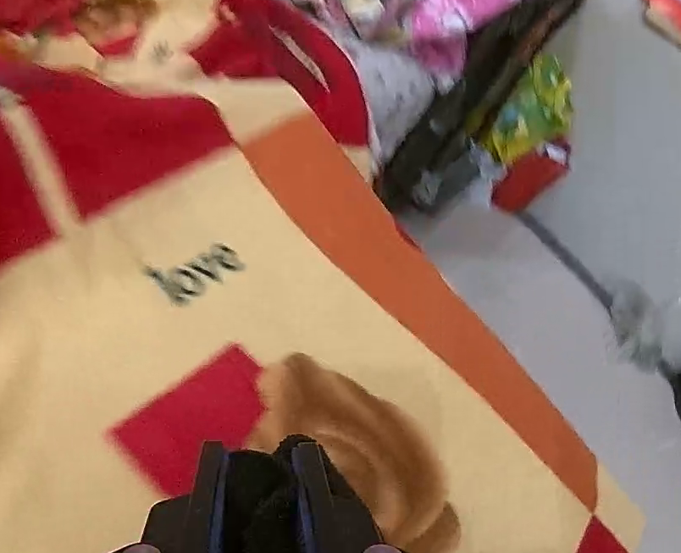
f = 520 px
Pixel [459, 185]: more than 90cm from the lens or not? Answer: Yes
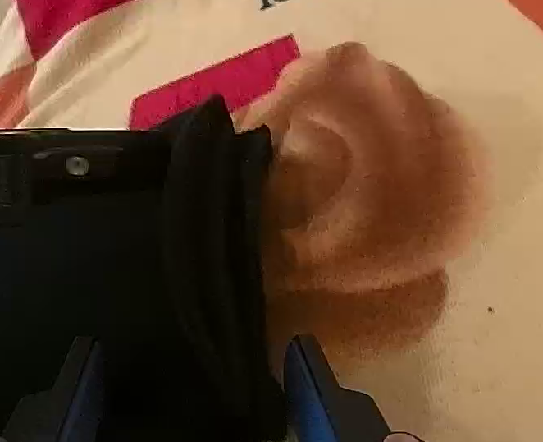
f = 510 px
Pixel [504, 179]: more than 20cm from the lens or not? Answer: No
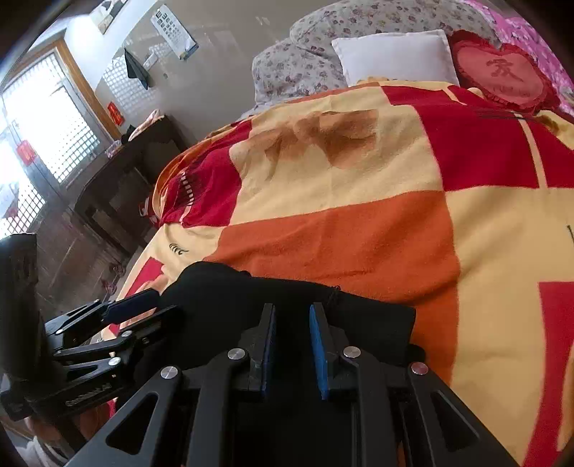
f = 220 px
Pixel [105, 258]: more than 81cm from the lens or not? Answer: Yes
